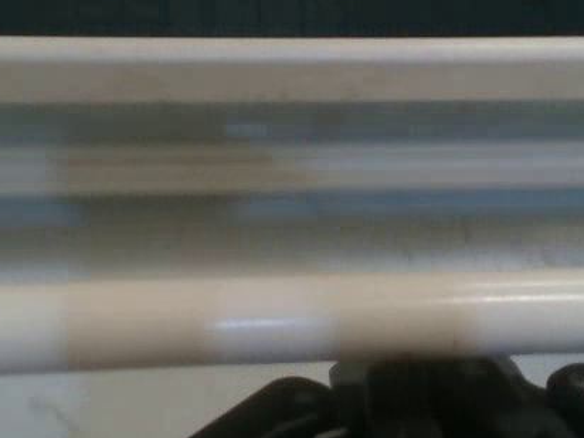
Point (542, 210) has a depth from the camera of 17 inches.
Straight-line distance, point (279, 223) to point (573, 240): 6 inches.
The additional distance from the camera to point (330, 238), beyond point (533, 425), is 12 inches.
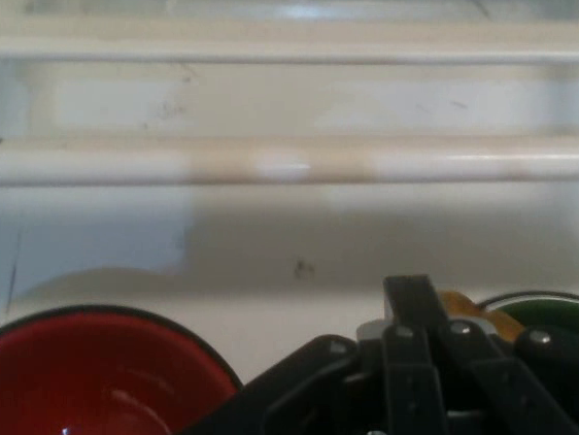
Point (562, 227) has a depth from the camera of 15 inches.
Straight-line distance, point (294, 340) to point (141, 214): 5 inches.
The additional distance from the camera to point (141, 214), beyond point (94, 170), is 5 inches.
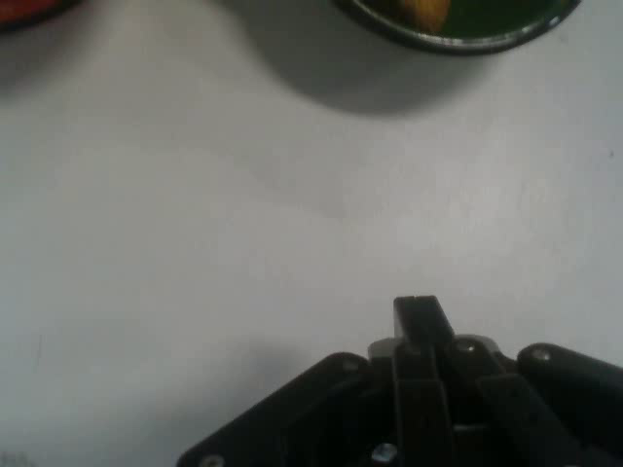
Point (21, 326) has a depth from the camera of 10 inches.
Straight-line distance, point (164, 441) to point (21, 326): 3 inches.
